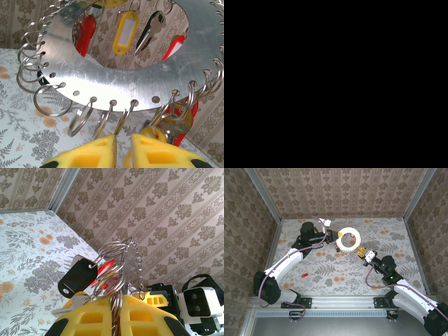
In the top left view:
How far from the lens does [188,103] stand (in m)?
0.09

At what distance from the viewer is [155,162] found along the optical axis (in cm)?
7.2

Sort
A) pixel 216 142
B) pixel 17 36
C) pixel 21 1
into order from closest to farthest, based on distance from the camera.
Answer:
1. pixel 216 142
2. pixel 21 1
3. pixel 17 36

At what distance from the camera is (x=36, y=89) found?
504mm

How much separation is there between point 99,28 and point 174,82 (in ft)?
2.80

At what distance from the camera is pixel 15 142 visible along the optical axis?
34.6 cm

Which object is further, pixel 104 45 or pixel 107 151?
pixel 104 45

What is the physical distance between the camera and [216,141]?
0.53 m

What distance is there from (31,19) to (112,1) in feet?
2.20

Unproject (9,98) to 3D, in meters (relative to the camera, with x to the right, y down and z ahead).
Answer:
(-0.259, 0.036, 0.435)

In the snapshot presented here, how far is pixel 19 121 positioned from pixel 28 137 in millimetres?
49

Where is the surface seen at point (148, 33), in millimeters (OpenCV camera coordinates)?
(38, -53, 170)

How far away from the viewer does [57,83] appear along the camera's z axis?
0.10m

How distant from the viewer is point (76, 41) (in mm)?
154

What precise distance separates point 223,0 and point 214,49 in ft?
1.76

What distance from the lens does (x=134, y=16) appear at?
17.3cm

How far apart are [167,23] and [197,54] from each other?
0.59 meters

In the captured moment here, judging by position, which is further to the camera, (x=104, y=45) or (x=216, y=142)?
(x=104, y=45)

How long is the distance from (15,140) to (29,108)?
0.325ft

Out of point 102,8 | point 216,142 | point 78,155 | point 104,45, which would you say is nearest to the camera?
point 78,155

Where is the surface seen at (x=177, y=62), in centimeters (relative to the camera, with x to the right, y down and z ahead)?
(3.9, -1.3, 9.6)

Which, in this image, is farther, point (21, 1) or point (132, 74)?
point (21, 1)

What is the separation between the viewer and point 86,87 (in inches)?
3.85
